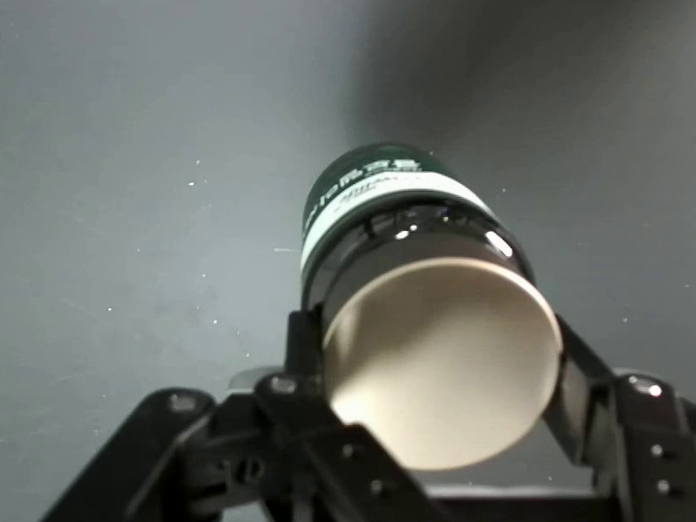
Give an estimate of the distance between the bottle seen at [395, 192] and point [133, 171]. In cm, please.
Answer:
22.4 cm
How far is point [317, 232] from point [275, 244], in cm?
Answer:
17.6 cm
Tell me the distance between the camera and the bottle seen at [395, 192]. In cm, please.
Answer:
18.4 cm
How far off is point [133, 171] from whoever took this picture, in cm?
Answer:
35.9 cm
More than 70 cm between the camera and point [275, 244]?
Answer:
no
